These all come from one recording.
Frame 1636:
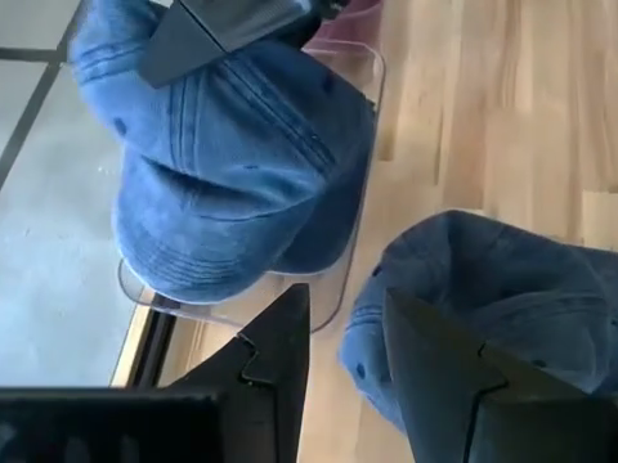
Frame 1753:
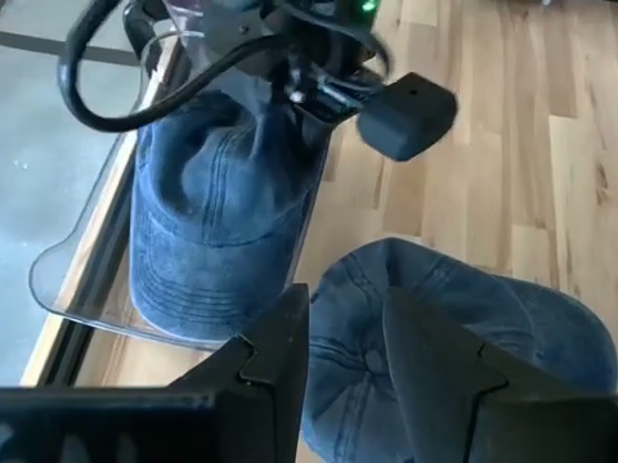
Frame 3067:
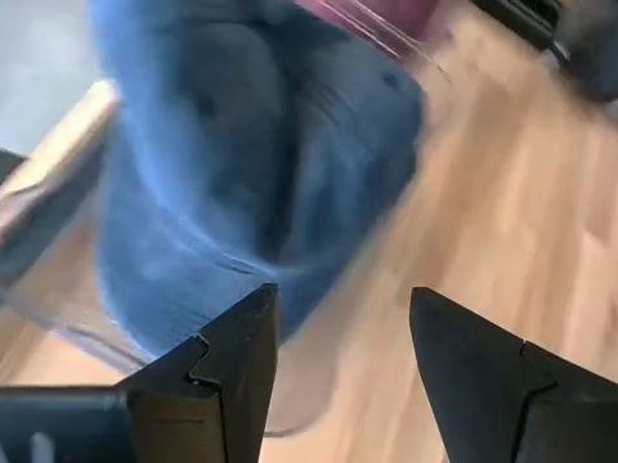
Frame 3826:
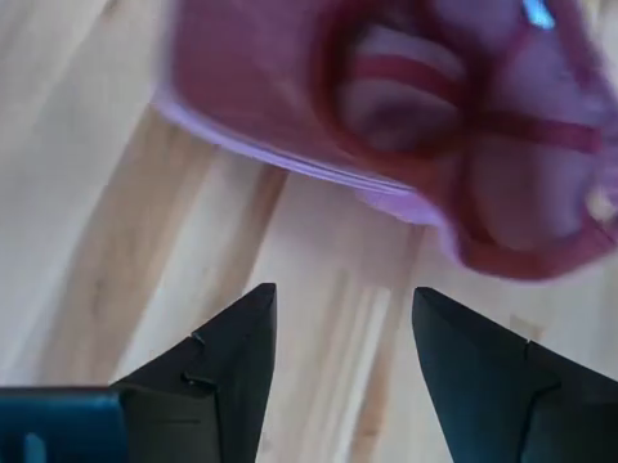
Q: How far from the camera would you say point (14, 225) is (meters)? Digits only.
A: 0.21
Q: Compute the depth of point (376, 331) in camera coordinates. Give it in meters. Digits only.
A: 0.26
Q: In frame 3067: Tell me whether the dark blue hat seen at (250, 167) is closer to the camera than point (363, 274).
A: yes
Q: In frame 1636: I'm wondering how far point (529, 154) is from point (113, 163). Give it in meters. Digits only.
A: 1.47
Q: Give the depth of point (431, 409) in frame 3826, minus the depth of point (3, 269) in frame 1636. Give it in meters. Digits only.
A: -1.19
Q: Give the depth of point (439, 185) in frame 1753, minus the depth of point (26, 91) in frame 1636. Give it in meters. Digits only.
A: -1.34
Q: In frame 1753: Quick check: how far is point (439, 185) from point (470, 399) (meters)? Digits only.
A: 0.39
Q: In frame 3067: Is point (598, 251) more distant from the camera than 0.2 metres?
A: yes
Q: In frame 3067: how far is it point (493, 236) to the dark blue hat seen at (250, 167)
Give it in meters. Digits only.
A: 0.29
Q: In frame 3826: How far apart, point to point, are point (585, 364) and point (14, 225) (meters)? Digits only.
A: 0.38
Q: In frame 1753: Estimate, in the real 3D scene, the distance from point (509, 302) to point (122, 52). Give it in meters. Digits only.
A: 1.71
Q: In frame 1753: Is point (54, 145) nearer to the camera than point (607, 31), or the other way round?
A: point (607, 31)
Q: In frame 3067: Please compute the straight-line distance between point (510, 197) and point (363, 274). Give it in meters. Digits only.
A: 0.19
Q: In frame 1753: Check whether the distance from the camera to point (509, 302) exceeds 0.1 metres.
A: yes
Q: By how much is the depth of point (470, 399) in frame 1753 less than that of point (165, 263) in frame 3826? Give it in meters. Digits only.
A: 0.16
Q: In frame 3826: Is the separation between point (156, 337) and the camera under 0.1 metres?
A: no
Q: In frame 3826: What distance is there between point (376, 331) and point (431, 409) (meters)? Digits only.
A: 0.06
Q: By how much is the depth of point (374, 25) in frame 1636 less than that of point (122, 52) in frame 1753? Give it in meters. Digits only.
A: 1.10
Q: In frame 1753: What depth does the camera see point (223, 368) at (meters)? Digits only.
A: 0.07
